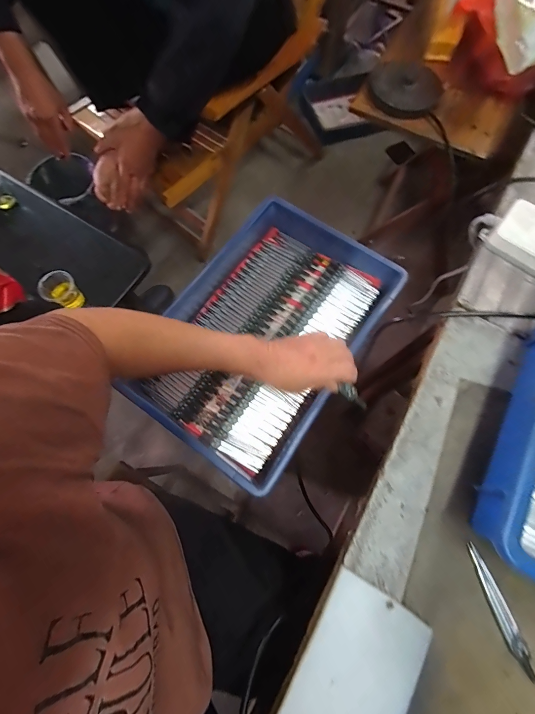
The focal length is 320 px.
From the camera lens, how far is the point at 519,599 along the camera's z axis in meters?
0.311

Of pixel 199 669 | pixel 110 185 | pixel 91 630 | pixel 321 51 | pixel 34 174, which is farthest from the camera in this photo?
pixel 321 51

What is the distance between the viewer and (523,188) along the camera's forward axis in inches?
17.83

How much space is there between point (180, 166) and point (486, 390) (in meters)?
0.892

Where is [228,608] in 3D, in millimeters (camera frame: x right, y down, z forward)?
(-44, 285, 364)

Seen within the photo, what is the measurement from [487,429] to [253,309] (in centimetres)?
37.4

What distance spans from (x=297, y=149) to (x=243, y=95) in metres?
0.749

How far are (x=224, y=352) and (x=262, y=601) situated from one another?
286 mm

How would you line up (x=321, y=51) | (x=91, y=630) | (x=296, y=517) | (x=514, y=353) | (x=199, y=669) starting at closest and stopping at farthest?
1. (x=91, y=630)
2. (x=199, y=669)
3. (x=514, y=353)
4. (x=296, y=517)
5. (x=321, y=51)

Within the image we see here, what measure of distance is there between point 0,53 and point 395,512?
3.525ft

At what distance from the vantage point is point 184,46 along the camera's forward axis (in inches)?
20.93

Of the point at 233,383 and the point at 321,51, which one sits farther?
the point at 321,51

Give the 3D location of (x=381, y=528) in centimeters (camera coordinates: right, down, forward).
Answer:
(11.7, 17.5, 32.8)

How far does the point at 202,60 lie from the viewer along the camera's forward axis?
55.0 centimetres

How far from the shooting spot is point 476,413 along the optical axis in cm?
36.3

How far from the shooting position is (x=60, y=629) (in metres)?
0.184

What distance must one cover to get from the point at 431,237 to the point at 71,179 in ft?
3.975

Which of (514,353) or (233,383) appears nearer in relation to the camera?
(514,353)

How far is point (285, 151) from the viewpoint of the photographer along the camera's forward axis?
1.317 meters

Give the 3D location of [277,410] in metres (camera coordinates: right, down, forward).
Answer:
(0.016, 0.086, 0.515)

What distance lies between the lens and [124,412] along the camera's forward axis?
99.9cm

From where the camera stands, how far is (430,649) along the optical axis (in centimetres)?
29.9
